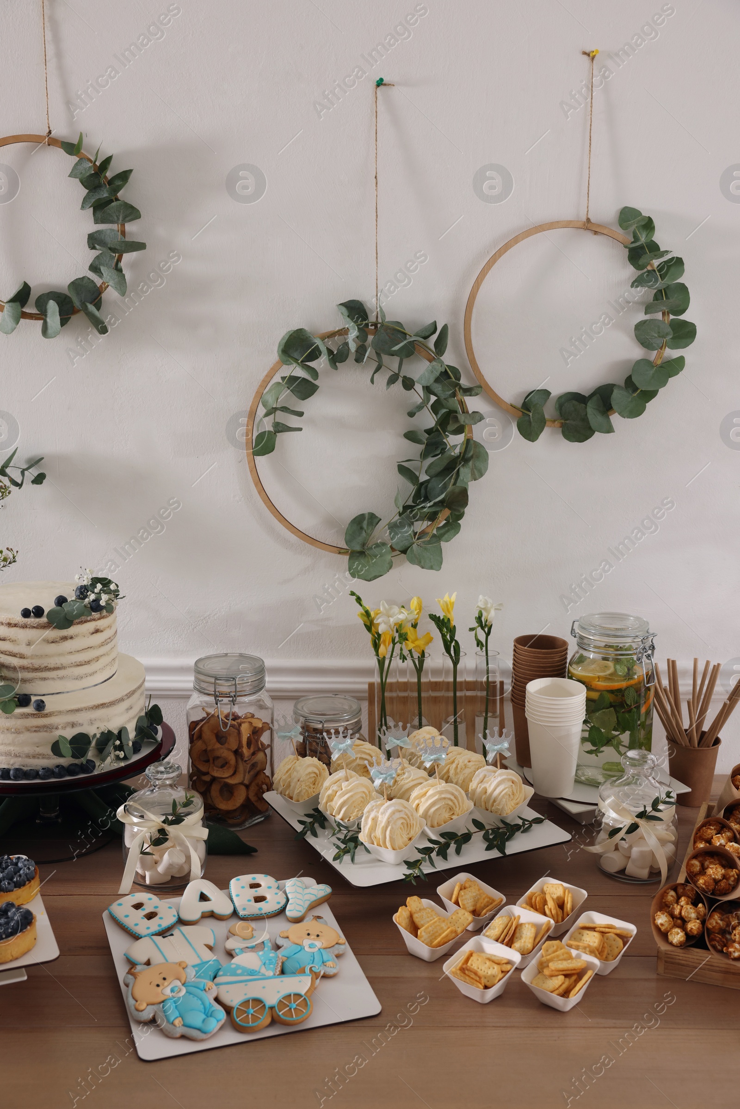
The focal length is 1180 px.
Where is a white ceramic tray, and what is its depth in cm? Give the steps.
Position in the image: (391, 873)
Edges: (265, 799), (567, 842)
Apparent span = sqrt((567 - 265)^2 + (842 - 799)^2) = 305 px
Physical span ≈ 32.8 cm
Distance = focal length * physical span / apparent span = 1180 * 32.8 / 305 = 126.9 cm
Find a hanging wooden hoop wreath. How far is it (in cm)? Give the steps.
Position in the image: (251, 438)
Edges: (277, 520), (322, 332)
Apparent span = sqrt((322 - 277)^2 + (520 - 332)^2) = 193 px
Physical span ≈ 25.7 cm
Distance = focal length * physical span / apparent span = 1180 * 25.7 / 193 = 157.1 cm
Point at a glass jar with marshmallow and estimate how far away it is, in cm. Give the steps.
Position in the image: (637, 823)
Edges: (636, 881), (637, 749)
Apparent span = sqrt((637 - 636)^2 + (881 - 749)^2) = 132 px
Physical span ≈ 14.2 cm
Distance = focal length * physical span / apparent span = 1180 * 14.2 / 132 = 126.9 cm
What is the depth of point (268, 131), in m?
1.523
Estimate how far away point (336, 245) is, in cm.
154.8
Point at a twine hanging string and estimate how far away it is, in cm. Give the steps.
Position in the image: (376, 88)
Edges: (376, 321), (380, 76)
Apparent span = sqrt((380 - 376)^2 + (321 - 76)^2) = 245 px
Physical span ≈ 31.3 cm
Distance = focal length * physical span / apparent span = 1180 * 31.3 / 245 = 150.8 cm
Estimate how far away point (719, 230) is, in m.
1.552
